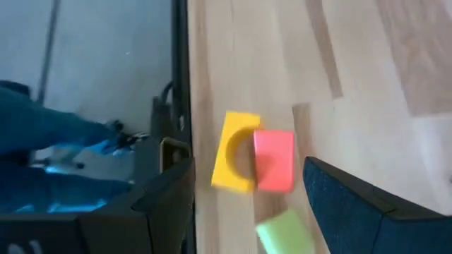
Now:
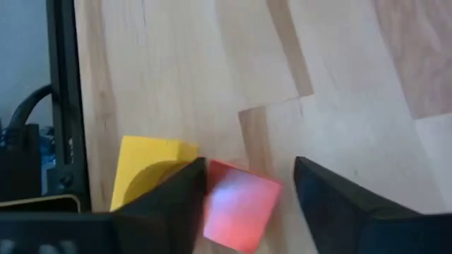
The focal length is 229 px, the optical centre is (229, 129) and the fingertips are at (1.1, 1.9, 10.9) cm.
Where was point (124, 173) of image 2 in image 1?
[226, 133]
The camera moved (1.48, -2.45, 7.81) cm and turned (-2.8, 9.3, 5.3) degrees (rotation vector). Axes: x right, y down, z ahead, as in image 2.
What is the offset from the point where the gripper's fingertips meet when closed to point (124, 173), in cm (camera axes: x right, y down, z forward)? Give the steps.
Same point in image 1: (226, 133)
Lens distortion: small
Without the rotation = (226, 133) rotated by (2.8, -9.3, -5.3) degrees = (188, 124)
Disparity in x = 188 - 124 = 64 px
Pixels from centre = 188 - 229 = -41 px
Depth = (focal length × move right - pixels from centre × move ahead) / disparity = (229 × 1.48 - (-41) × 7.81) / 64 = (338.92 - (-320.21)) / 64 = 659.13 / 64 = 10.3 cm
Right of the camera = (x - centre x) × depth / focal length = (124 - 229) × 10.3 / 229 = -4.7 cm
Down from the camera = (y - centre y) × depth / focal length = (173 - 129) × 10.3 / 229 = 2.0 cm
Offset = (right, down, depth) - fingertips = (-4.7, 2.0, 10.3) - (1.1, 1.9, 10.9) = (-5.8, 0.1, -0.6) cm
Is that point where the fingertips would close? no
